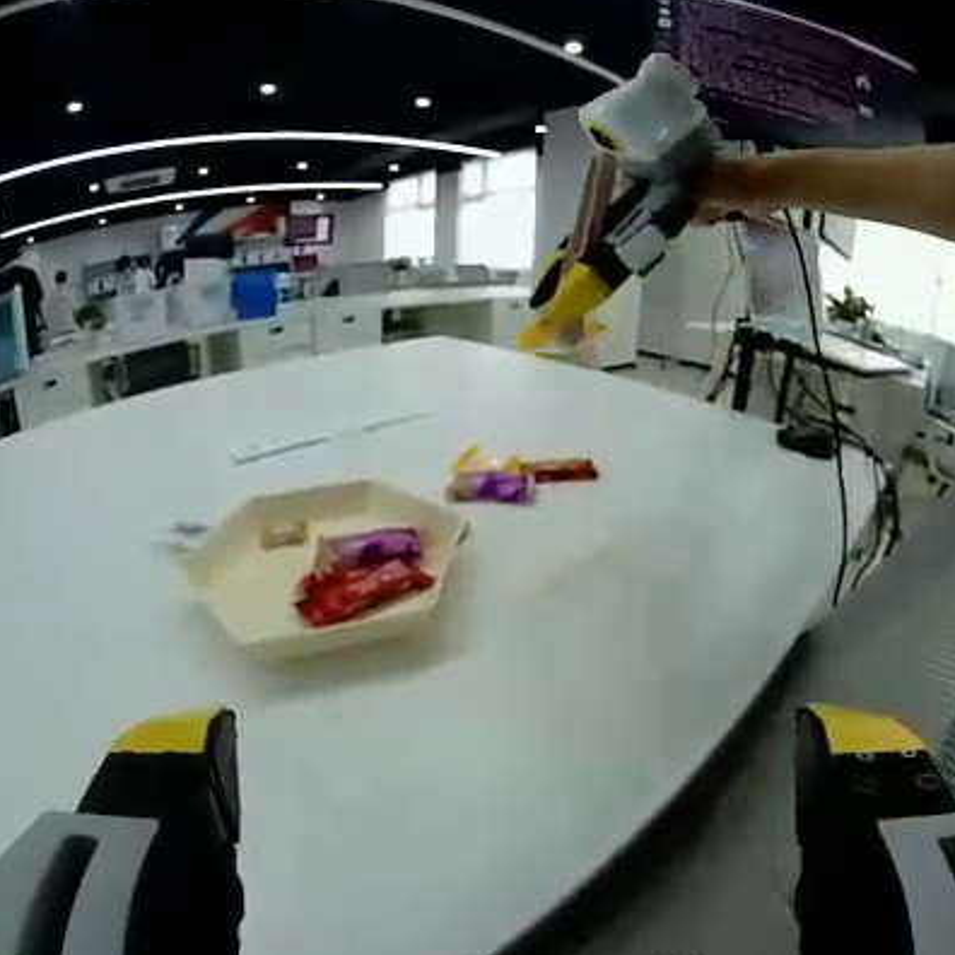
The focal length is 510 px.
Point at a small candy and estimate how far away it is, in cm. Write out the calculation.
Location: (473, 485)
Edges: (449, 487), (534, 487)
Span in pixels = 534 - 449 = 85 px
Actual span ≈ 8.1 cm
Depth = focal length · actual span / span in pixels = 510 · 8.1 / 85 = 48.6 cm
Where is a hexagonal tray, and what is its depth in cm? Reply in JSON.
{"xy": [242, 582], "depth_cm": 33.8}
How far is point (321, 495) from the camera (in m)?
0.422
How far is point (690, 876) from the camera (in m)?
0.180
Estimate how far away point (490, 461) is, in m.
0.533
